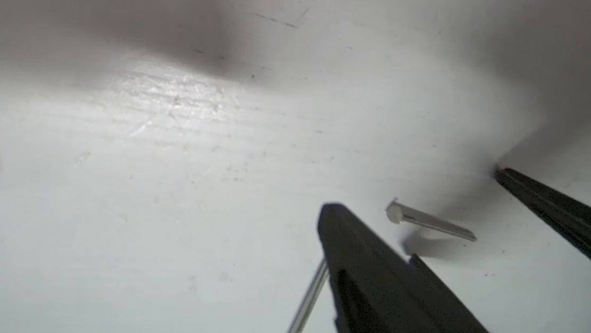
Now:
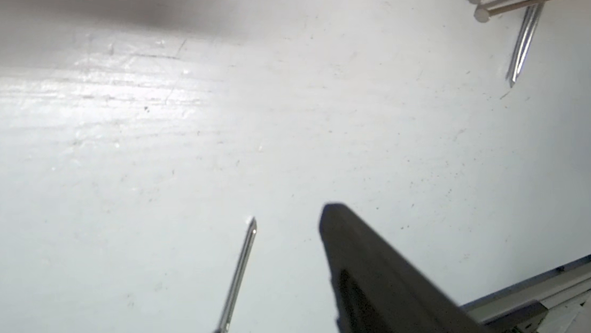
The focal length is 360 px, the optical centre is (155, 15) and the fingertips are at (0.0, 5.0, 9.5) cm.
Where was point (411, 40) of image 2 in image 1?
[546, 58]
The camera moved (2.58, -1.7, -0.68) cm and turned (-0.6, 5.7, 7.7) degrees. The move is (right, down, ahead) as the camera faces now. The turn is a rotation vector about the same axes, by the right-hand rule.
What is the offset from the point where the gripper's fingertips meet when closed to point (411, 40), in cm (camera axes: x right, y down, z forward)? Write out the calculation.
Match in image 1: (546, 58)
Lens distortion: small
Corrected for the turn = (546, 58) rotated by (0.6, -5.7, -7.7) degrees = (477, 5)
Shift in x = 477 - 411 = 66 px
Pixels from centre = 477 - 155 = 322 px
Depth = (focal length * move right - pixels from centre * move ahead) / shift = (360 * 2.58 - 322 * (-0.68)) / 66 = (928.8 - (-218.96)) / 66 = 1147.76 / 66 = 17.4 cm
Right of the camera = (x - centre x) * depth / focal length = (411 - 155) * 17.4 / 360 = 12.4 cm
Down from the camera = (y - centre y) * depth / focal length = (40 - 15) * 17.4 / 360 = 1.2 cm
From the fingertips = (right, down, depth) - fingertips = (12.4, 1.2, 17.4) - (0.0, 5.0, 9.5) = (12.4, -3.8, 7.9) cm
Between the fingers? no
